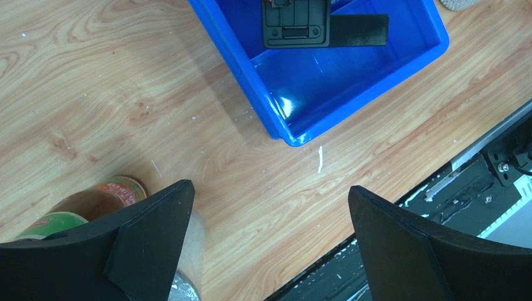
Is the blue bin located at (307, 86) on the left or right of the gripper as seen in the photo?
Right.
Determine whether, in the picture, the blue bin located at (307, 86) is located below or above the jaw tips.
Above.
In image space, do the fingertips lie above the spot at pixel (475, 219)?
Yes.
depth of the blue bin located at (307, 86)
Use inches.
12.9in.
